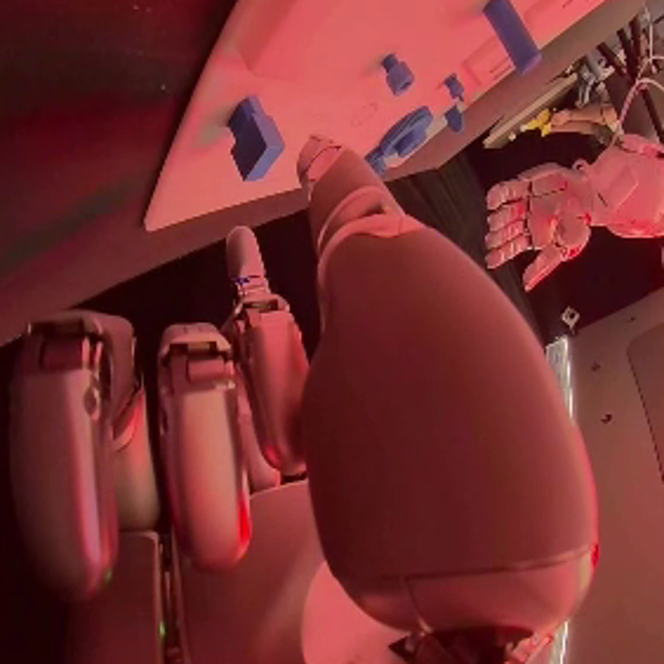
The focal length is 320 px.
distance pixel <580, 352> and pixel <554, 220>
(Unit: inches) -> Approx. 102.4 in.
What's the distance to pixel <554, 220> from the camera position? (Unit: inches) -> Approx. 13.2 in.
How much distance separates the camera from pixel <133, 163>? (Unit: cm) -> Approx. 12.5 cm.
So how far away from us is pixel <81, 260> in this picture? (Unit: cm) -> Approx. 16.3 cm.
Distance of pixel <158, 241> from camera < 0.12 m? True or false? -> False.
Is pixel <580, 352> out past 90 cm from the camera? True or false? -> True.
